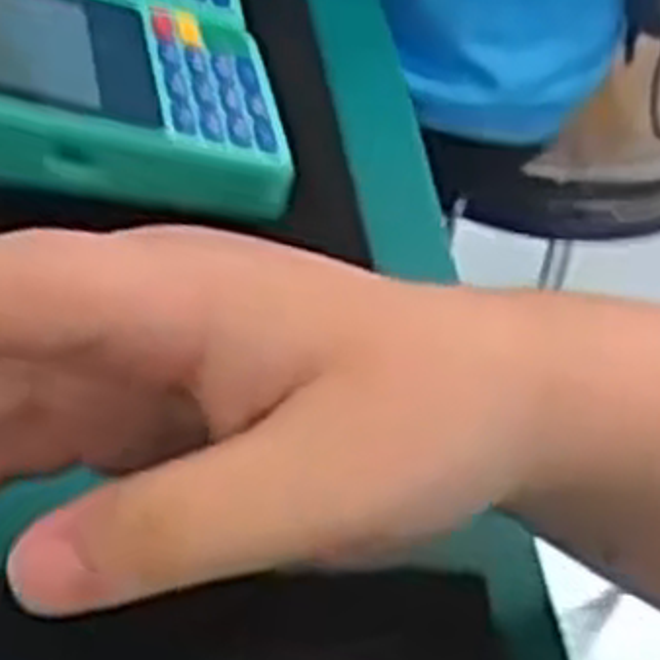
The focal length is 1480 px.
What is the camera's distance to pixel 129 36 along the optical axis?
447mm

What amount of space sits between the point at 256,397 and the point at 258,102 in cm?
21.7

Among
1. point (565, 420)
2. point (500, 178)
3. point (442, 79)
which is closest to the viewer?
point (565, 420)

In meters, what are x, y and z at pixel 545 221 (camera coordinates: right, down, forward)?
(0.142, -0.071, 1.011)

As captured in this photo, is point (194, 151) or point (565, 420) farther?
point (194, 151)

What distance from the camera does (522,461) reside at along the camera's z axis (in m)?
0.275

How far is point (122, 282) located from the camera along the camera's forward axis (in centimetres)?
23.3

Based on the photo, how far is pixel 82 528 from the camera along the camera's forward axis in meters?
0.237

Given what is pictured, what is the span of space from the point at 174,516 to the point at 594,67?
2.423 ft

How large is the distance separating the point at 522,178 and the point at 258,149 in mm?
591

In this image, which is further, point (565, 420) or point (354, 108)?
point (354, 108)

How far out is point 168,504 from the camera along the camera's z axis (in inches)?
9.35

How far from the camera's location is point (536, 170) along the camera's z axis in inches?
39.26

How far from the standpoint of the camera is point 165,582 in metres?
0.239

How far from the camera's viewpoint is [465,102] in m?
0.886

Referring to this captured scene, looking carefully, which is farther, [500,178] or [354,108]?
[500,178]

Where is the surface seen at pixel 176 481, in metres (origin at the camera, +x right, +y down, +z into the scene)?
(-0.025, 0.024, 0.238)

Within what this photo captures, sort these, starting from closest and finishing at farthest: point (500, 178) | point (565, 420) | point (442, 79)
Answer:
point (565, 420) < point (442, 79) < point (500, 178)

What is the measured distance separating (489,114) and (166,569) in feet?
2.260

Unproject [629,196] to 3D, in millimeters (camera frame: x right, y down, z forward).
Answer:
(199, -88, 1025)

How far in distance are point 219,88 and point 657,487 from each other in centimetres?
19.1

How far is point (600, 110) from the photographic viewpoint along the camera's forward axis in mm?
1046

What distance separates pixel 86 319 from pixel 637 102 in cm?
86.5
